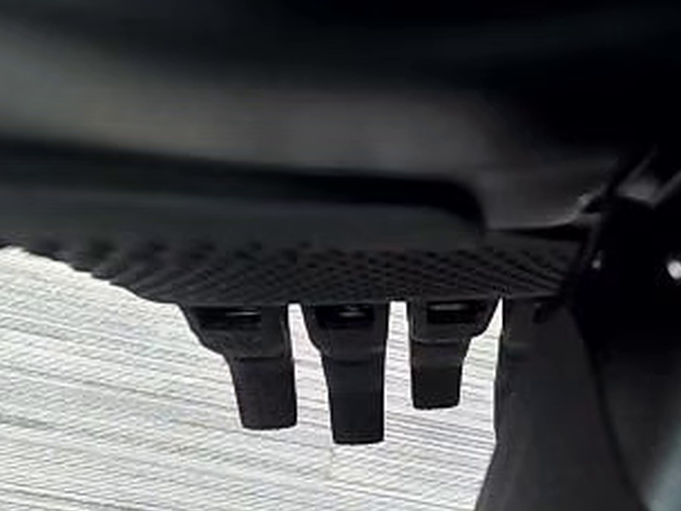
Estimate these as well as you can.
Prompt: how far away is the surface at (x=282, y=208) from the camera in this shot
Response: 7.4 centimetres.

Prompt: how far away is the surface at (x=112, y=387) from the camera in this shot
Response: 60.2 centimetres.

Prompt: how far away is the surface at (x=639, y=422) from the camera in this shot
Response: 6.8 centimetres.

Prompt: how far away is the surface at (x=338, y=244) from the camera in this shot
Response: 8.0 centimetres.

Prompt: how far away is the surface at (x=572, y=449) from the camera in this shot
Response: 7.6 centimetres.

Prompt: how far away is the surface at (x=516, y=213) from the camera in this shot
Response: 7.3 centimetres.

